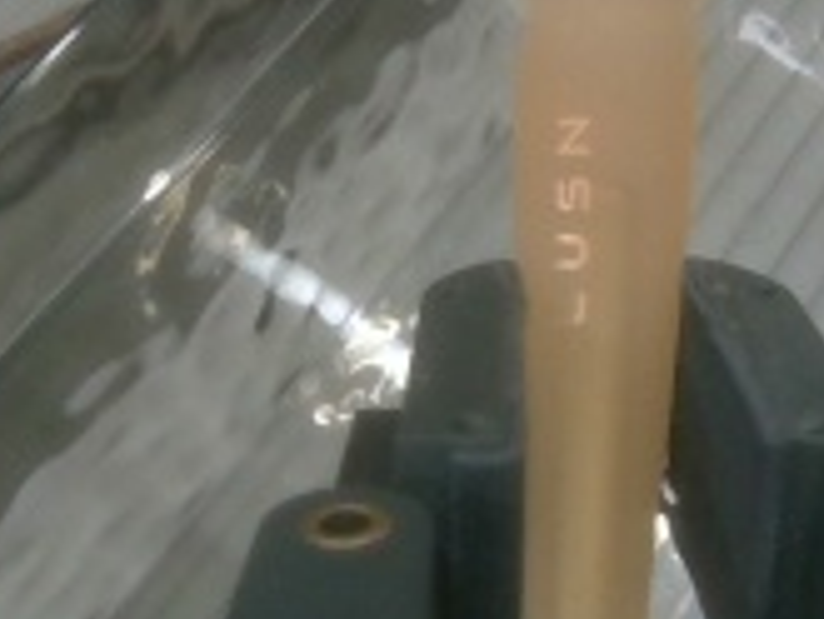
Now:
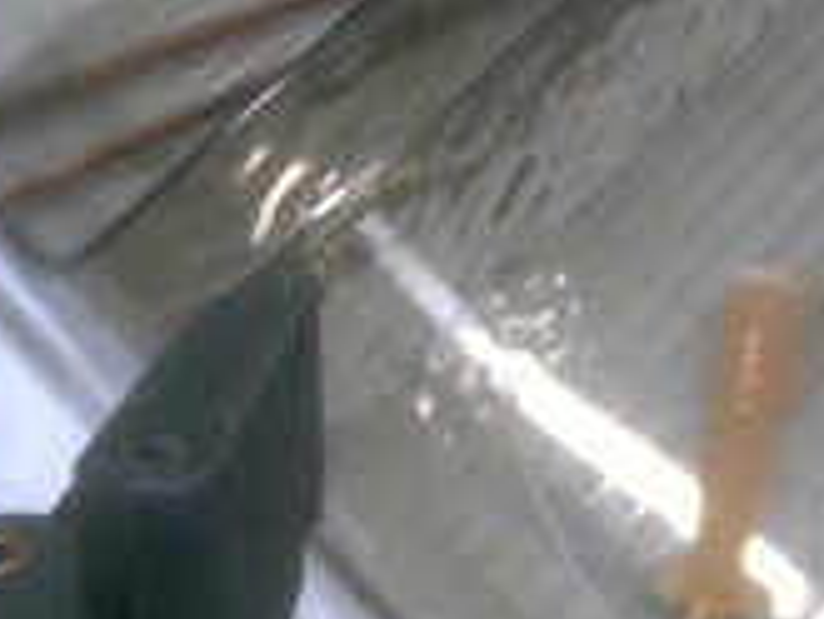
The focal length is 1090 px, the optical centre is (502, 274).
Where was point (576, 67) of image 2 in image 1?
[334, 128]
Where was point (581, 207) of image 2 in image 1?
[381, 289]
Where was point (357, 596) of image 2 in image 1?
out of view
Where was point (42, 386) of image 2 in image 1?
out of view
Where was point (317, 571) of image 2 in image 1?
out of view
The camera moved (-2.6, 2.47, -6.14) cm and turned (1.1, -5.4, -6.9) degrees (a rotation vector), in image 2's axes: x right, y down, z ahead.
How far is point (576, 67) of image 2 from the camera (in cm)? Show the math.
Same point in image 1: (334, 128)
Lens distortion: small
Corrected for the turn = (334, 128) rotated by (-1.1, 5.4, 6.9) degrees = (455, 138)
Disparity in x = 455 - 576 = -121 px
Pixels from centre = 455 - 502 = -47 px
Depth = (focal length · move right - pixels from centre · move ahead) / disparity = (1090 · (-2.6) - (-47) · (-6.14)) / (-121) = (-2834 - 288.58) / (-121) = -3122.58 / (-121) = 25.8 cm
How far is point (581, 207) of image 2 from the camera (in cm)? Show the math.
Same point in image 1: (381, 289)
Lens distortion: small
Corrected for the turn = (381, 289) rotated by (-1.1, 5.4, 6.9) degrees = (482, 301)
Disparity in x = 482 - 581 = -99 px
Pixels from centre = 482 - 502 = -20 px
Depth = (focal length · move right - pixels from centre · move ahead) / disparity = (1090 · (-2.6) - (-20) · (-6.14)) / (-99) = (-2834 - 122.8) / (-99) = -2956.8 / (-99) = 29.9 cm
